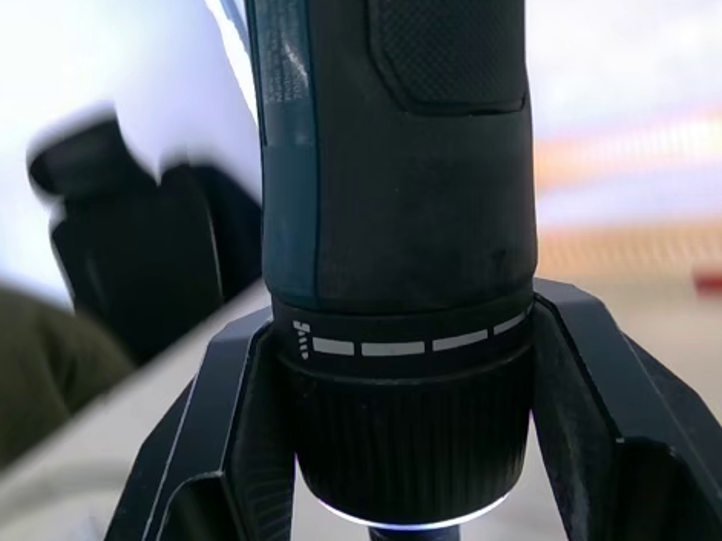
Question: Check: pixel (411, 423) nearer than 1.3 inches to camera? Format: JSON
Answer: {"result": false}

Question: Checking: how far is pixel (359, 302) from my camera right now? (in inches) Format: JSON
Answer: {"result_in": 2.9}

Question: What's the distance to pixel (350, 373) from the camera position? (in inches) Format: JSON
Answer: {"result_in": 3.0}

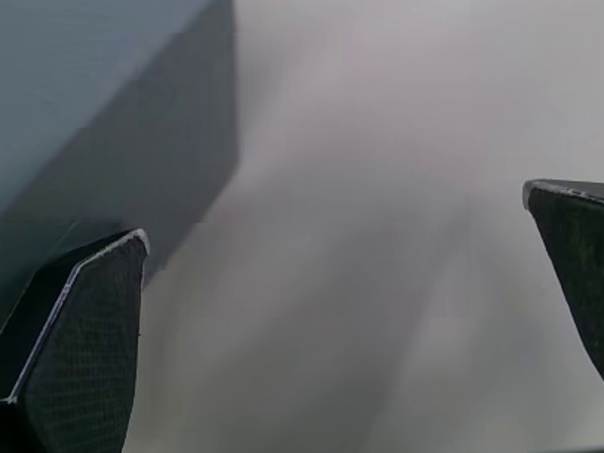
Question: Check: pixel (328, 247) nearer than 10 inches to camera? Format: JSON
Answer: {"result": true}

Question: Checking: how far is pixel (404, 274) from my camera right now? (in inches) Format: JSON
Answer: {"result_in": 5.4}

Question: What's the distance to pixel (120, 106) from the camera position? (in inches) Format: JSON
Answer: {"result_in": 3.5}

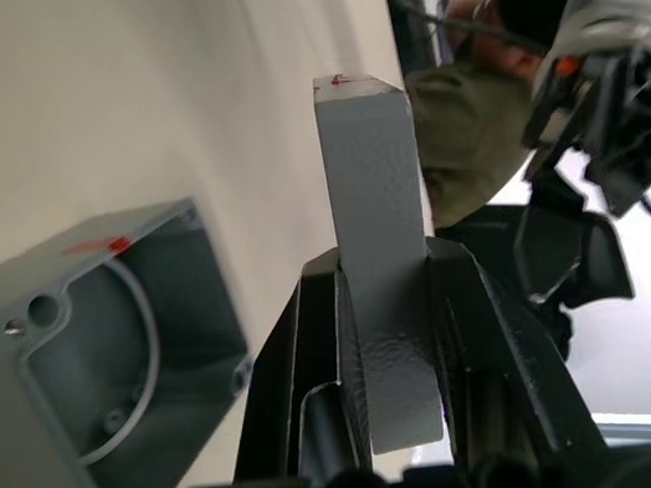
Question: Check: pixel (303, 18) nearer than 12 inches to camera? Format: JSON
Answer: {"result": false}

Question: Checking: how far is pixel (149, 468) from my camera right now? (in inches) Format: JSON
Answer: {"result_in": 5.8}

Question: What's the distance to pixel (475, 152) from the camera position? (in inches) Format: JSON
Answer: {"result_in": 35.3}

